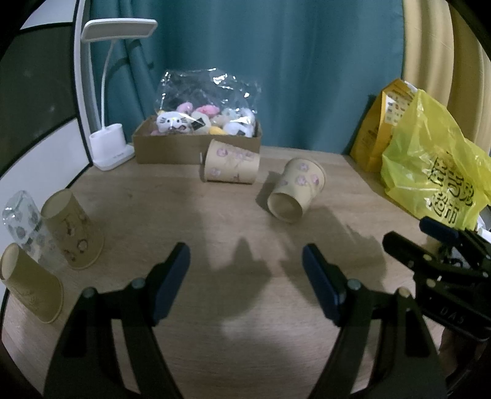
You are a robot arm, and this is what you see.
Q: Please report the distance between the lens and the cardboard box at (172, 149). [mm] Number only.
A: 332
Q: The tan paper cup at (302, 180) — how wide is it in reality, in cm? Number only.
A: 5.2
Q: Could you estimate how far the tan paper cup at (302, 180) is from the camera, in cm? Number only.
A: 24.1
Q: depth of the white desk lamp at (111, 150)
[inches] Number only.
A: 13.5
